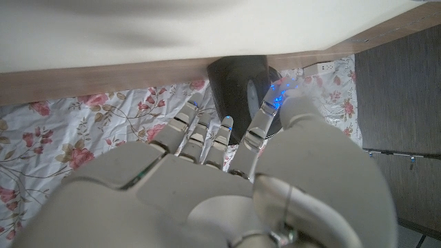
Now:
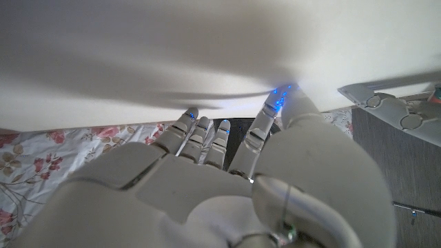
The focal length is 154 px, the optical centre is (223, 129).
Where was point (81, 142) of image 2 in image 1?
[69, 112]
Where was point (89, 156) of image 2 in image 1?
[82, 127]
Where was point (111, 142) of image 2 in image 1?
[102, 111]
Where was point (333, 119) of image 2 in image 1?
[335, 69]
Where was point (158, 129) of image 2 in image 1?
[151, 93]
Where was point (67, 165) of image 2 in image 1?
[60, 138]
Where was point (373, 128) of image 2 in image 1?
[374, 81]
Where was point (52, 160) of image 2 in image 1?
[41, 133]
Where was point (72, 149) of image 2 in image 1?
[60, 121]
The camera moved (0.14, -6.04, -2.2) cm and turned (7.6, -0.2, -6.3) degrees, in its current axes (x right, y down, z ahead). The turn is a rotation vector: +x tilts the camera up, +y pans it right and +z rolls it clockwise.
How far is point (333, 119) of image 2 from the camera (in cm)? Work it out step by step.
Same point in image 1: (335, 69)
Lens distortion: small, but non-square pixels can throw off triangulation
Depth ≈ 83.3 cm
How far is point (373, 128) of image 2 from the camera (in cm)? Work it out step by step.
Same point in image 1: (374, 81)
Lens distortion: small
Without the rotation = (374, 81) rotated by (-7.6, 0.2, 6.3) degrees = (374, 119)
Disparity in y = 119 − 128 = -9 px, too small to triangulate
Depth ≈ 156.7 cm
